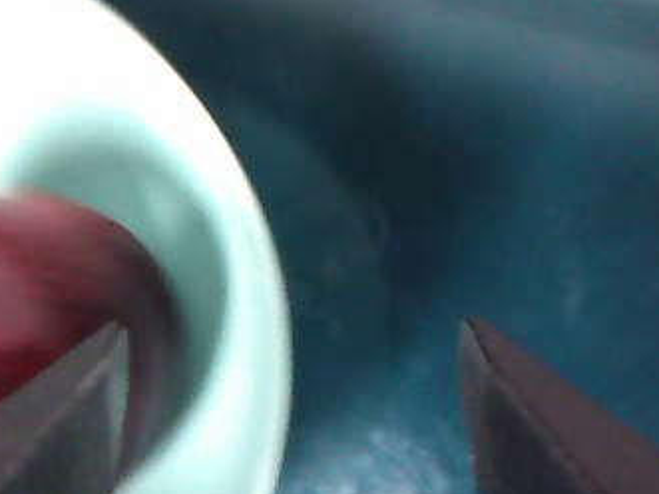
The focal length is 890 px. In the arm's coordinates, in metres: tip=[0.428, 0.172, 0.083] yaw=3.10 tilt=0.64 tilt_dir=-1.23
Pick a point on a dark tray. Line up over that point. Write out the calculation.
Dark tray: pixel (652, 180)
Going straight down, the gripper lands at: (365, 346)
Error right in the picture ≈ 0.054 m
Error up in the picture ≈ 0.031 m
Picture right, in the arm's axes = (cos(yaw), sin(yaw)) = (cos(3.10), sin(3.10)) = (-0.999, 0.042)
Picture up, in the arm's axes = (-sin(yaw), cos(yaw)) = (-0.042, -0.999)
Move = error right × picture right + error up × picture up = 0.054 × (-0.999, 0.042) + 0.031 × (-0.042, -0.999) = (-0.055, -0.029) m
New position = tip + move = (0.428, 0.172) + (-0.055, -0.029) = (0.373, 0.143) m
Length of the move = √((-0.055)² + (-0.029)²) = 0.062 m
Lined up before moving (within 0.02 m)? 0.062 ≥ 0.02, so no
